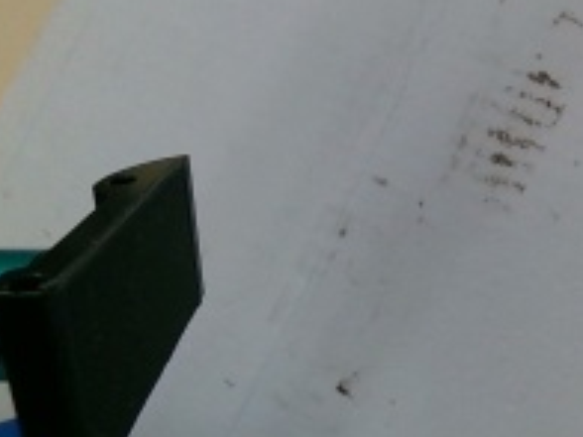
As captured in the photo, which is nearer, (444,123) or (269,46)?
(444,123)

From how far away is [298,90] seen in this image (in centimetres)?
33.7

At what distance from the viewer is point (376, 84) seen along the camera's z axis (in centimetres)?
32.5

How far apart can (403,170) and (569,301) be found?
0.102 meters

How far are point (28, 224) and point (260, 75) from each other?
0.151 meters

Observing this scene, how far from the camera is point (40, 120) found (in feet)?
1.248

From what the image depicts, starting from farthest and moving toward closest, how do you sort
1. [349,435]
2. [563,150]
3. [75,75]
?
[75,75]
[349,435]
[563,150]

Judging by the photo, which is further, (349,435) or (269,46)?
(269,46)

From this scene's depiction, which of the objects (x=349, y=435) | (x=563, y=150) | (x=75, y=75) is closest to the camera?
(x=563, y=150)

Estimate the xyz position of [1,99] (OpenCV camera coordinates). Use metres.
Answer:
(-0.160, -0.068, 0.388)

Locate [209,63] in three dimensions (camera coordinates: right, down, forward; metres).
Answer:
(-0.042, -0.083, 0.353)

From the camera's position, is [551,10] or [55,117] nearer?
[551,10]

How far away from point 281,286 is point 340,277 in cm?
3.1

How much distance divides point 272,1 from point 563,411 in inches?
9.98

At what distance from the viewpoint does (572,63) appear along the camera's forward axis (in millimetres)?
296

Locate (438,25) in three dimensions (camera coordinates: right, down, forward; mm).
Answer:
(75, -99, 318)

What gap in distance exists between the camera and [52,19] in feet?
1.254

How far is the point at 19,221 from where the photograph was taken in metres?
0.379

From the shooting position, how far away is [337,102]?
13.01 inches

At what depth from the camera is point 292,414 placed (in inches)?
12.87

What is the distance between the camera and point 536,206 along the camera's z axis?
297 millimetres

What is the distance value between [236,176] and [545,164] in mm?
157
